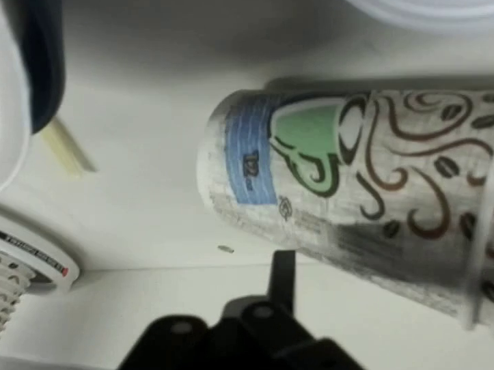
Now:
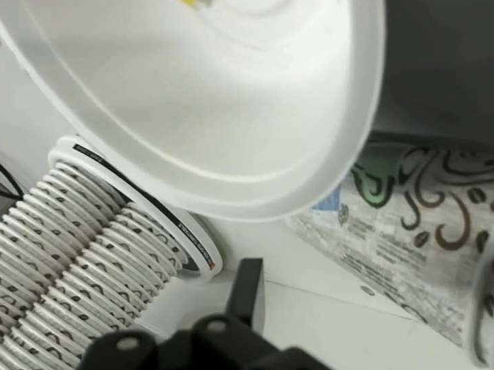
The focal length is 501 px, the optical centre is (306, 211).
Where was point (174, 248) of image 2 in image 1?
[11, 265]
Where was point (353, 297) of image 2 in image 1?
[219, 260]
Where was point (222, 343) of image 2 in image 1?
on the gripper
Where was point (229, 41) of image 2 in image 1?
out of view
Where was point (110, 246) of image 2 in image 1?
out of view
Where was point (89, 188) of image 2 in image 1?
out of view
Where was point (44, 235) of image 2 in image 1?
out of view
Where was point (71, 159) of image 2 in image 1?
out of view
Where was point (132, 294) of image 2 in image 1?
out of view
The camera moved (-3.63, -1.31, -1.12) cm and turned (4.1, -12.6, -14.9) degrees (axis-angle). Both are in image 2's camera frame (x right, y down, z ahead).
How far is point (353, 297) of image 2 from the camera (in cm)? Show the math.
Match in image 1: (219, 260)
Lens distortion: small
Without the rotation = (219, 260) rotated by (-4.1, 12.6, 14.9) degrees = (314, 285)
Disparity in x = 314 − 353 = -39 px
Pixels from centre = 314 − 306 = 8 px
Depth = (focal length × move right − pixels from centre × move ahead) ÷ disparity = (501 × (-3.63) − 8 × (-1.12)) ÷ (-39) = (-1818.63 − (-8.96)) ÷ (-39) = -1809.67 ÷ (-39) = 46.4 cm
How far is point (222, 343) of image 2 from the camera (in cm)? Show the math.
Match in image 1: it moves with the camera, so can't triangulate
Depth ≈ 10.8 cm
